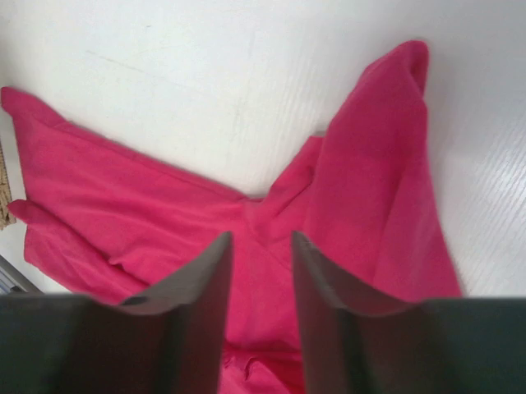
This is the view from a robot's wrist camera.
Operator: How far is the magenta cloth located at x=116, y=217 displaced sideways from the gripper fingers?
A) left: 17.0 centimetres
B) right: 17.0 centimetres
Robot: A
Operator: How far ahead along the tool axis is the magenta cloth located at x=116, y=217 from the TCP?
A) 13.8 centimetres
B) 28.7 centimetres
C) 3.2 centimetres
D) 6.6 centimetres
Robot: A
